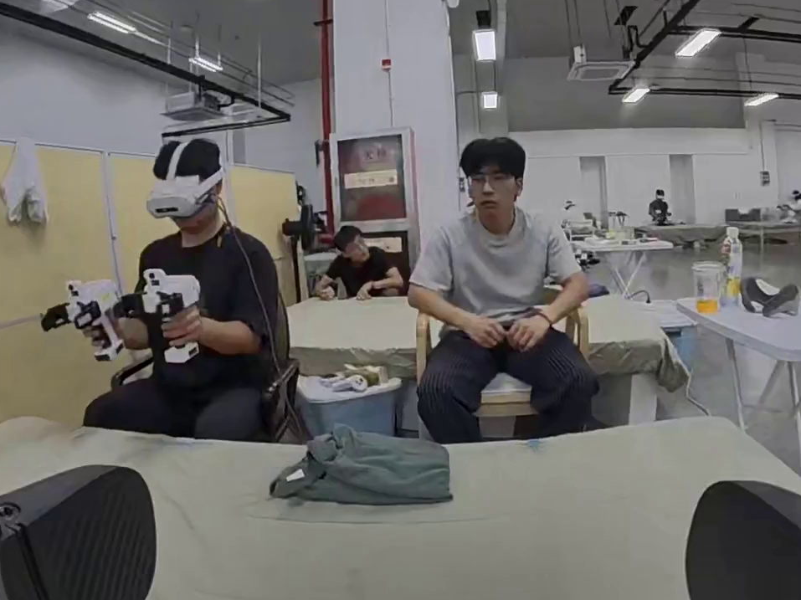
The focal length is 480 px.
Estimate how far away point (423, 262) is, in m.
1.59
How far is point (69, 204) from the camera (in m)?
1.61
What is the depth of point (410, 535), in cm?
68.8
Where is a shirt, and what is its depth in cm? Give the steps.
Position in the image: (486, 273)
Edge pixels: (433, 233), (546, 281)
Size in the image = √((546 - 433)² + (281 - 233)²) = 123 px
Real size ≈ 41.5 cm
Distance = focal length · real size / size in the image = 480 · 41.5 / 123 = 162.0 cm
